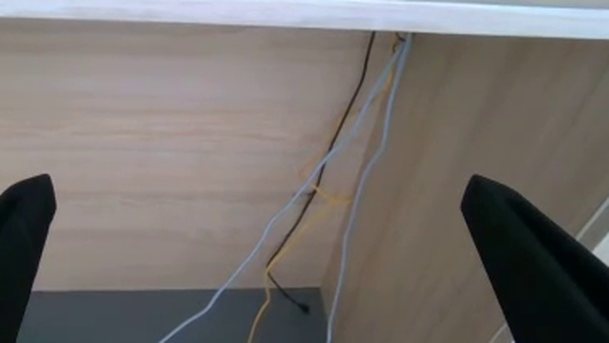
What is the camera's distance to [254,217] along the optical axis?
112.6 cm

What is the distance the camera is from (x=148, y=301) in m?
1.199

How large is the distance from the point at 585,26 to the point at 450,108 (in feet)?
1.420

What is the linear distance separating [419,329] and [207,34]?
562 mm

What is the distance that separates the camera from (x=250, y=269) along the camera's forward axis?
1.233 m

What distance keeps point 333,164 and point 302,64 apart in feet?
0.745

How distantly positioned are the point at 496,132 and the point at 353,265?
508 mm

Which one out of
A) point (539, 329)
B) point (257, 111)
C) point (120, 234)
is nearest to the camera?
point (539, 329)

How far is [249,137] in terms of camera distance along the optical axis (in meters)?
0.987

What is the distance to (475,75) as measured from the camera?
2.343 ft

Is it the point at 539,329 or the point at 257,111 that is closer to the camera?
the point at 539,329

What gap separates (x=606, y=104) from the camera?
1.695 ft

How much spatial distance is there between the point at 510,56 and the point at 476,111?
0.083m

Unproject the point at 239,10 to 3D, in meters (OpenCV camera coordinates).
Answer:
(-0.035, -0.085, 0.288)

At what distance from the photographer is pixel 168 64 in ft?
2.826

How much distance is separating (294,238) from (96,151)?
1.550 ft

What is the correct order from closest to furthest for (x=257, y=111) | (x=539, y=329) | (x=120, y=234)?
1. (x=539, y=329)
2. (x=257, y=111)
3. (x=120, y=234)

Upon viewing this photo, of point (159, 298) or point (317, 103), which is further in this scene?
point (159, 298)

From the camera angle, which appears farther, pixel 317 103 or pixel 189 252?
pixel 189 252

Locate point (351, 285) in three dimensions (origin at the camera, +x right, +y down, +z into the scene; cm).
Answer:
(9.4, 23.8, 110.8)

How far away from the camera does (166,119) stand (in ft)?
3.042

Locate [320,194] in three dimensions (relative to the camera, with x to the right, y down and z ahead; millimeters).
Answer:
(30, 50, 1102)

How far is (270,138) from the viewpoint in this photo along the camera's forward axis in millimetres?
999
